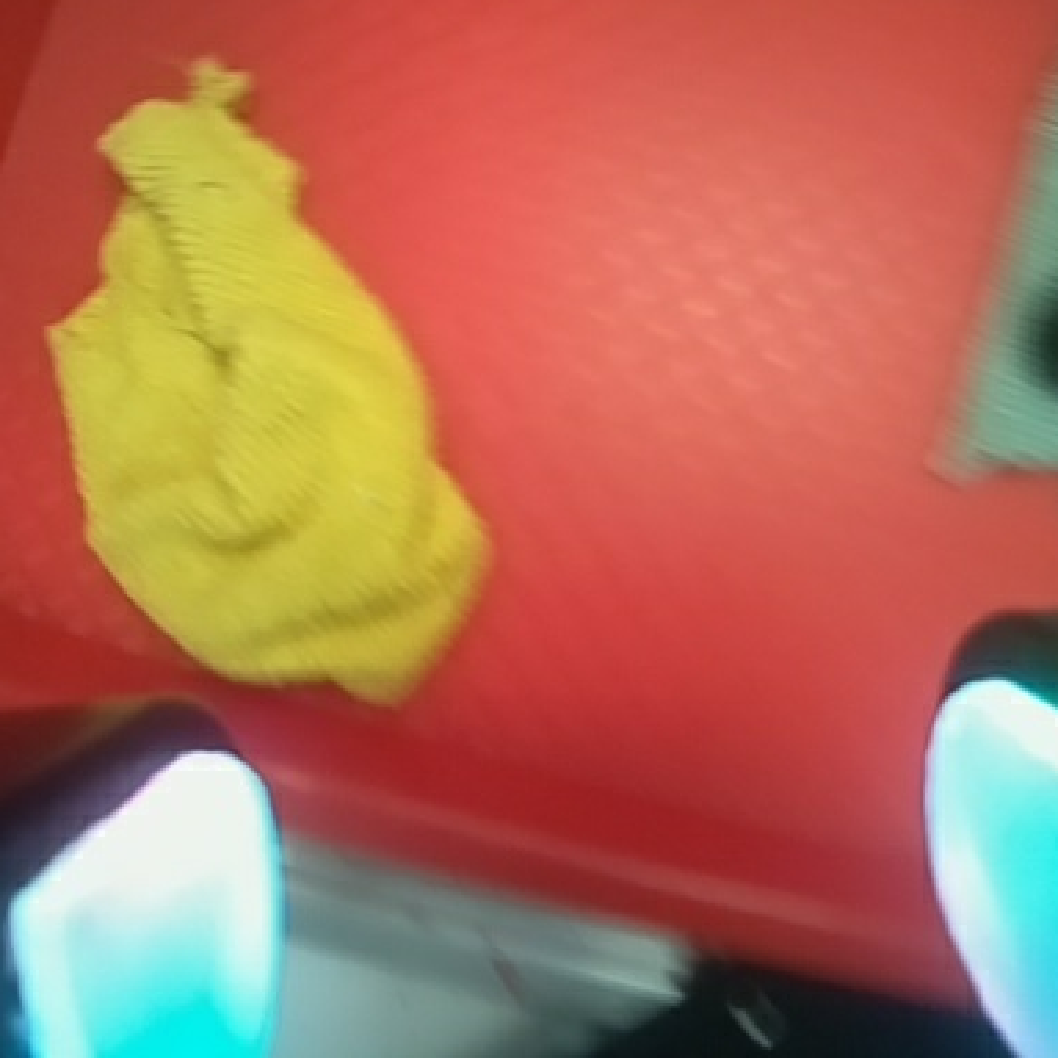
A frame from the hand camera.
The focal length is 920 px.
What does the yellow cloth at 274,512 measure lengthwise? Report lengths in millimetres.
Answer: 102 millimetres
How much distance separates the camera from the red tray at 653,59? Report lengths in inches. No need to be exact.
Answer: 7 inches
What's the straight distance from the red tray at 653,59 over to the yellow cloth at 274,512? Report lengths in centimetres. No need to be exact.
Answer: 11 centimetres
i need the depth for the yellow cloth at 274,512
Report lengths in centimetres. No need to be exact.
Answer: 14 centimetres
